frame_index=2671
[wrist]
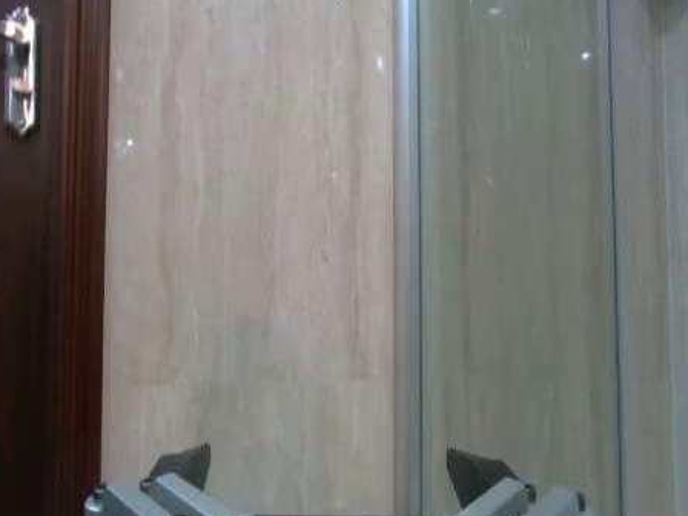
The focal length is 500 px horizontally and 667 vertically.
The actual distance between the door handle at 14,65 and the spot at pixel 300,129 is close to 45 cm.
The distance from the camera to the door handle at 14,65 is 73 cm.
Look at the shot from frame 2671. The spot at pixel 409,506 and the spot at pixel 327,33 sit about 65 cm from each other.
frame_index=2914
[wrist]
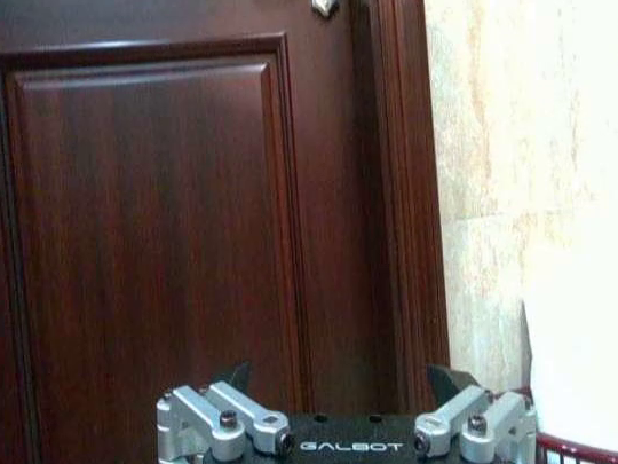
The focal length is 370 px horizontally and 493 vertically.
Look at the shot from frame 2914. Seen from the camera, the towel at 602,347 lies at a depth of 57 cm.
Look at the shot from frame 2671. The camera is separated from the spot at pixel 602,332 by 63 cm.
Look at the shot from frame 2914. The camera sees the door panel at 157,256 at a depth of 60 cm.
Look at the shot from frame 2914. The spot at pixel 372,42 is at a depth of 56 cm.
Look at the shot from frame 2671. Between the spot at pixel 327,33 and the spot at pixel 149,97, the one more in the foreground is the spot at pixel 149,97.
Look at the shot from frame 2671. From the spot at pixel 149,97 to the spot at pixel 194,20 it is 12 cm.
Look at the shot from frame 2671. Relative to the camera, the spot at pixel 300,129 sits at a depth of 87 cm.
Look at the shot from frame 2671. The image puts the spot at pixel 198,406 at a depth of 74 cm.
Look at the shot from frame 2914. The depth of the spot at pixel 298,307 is 63 cm.
